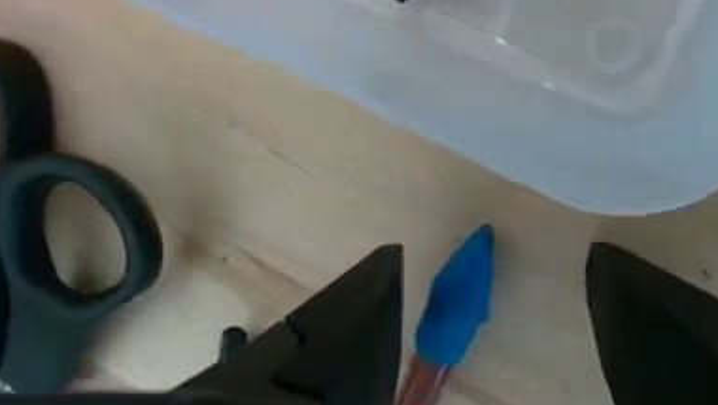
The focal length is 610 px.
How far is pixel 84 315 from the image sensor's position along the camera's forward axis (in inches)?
5.19

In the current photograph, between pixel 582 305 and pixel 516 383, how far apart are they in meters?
0.020

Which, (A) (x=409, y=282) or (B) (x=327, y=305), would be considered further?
(A) (x=409, y=282)

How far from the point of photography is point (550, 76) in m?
0.089

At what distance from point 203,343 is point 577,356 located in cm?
7.6

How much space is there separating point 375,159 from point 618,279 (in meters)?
0.045

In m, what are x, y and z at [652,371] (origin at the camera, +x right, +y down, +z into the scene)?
(0.039, 0.023, 0.079)

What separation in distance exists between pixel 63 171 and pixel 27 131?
0.050 ft

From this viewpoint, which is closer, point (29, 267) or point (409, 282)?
point (409, 282)

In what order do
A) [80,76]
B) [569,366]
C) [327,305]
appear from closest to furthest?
[327,305] → [569,366] → [80,76]

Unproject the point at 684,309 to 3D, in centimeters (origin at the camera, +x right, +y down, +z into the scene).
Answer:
(4.2, 1.4, 7.4)

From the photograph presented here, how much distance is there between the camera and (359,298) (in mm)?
83

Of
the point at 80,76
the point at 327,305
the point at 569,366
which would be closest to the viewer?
the point at 327,305

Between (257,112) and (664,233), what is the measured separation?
7.2 cm

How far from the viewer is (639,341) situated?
8.2cm

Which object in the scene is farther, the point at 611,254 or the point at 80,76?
the point at 80,76

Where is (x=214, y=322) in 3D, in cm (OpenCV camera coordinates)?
(-2.9, 2.4, 13.1)

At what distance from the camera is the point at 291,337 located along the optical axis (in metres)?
0.073

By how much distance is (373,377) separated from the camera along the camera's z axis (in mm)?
80

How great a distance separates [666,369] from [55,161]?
10.9 centimetres

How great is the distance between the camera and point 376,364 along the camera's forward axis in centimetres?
8.2

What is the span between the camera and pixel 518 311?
0.105 metres

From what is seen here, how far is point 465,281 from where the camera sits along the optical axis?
102mm
